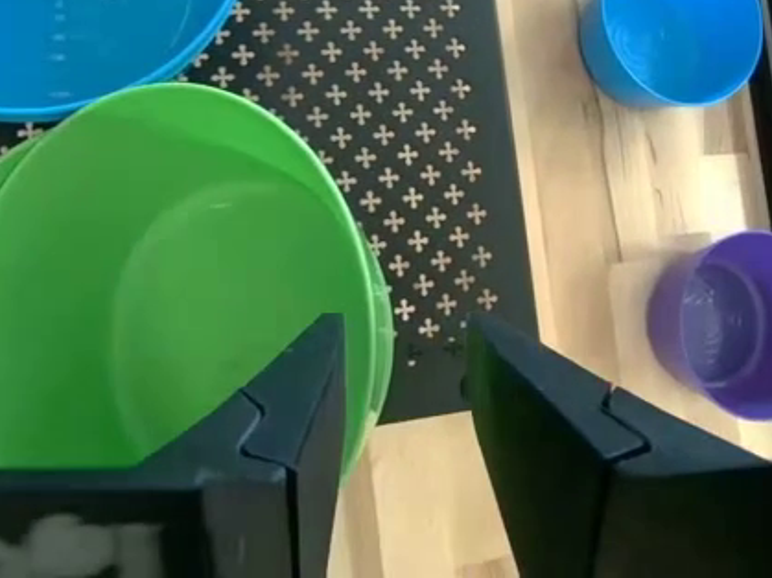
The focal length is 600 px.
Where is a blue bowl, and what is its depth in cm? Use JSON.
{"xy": [669, 35], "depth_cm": 42.7}
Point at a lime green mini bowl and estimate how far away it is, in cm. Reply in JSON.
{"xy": [166, 249], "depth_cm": 18.2}
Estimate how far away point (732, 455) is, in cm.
6.0
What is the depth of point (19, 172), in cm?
14.9
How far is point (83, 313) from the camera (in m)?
0.17
